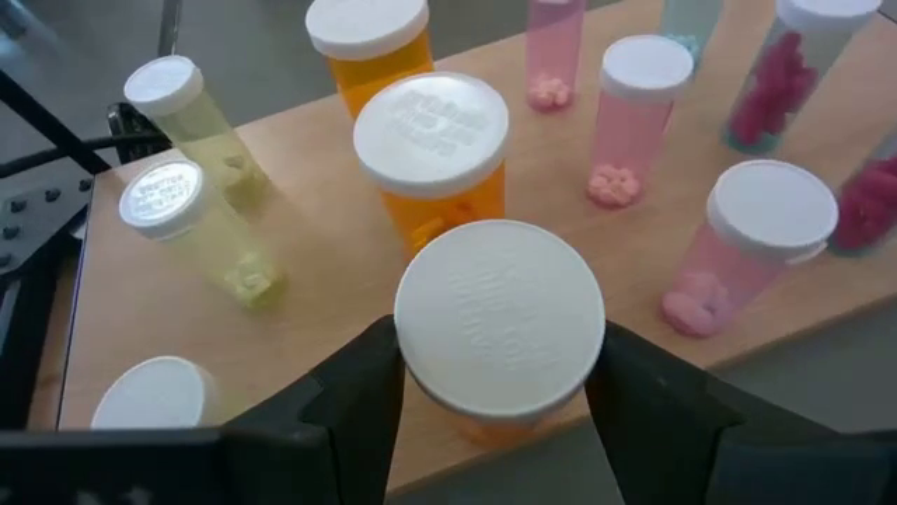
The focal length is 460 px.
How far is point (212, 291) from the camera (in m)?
0.189
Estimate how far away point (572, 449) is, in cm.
18.1
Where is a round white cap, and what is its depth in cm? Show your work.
Location: (359, 28)
Edge pixels: (307, 30), (422, 30)
Size in pixels = 422 - 307 = 115 px
True size ~ 4.1 cm
Distance = focal length * true size / size in pixels = 460 * 4.1 / 115 = 16.4 cm
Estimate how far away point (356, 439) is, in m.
0.070
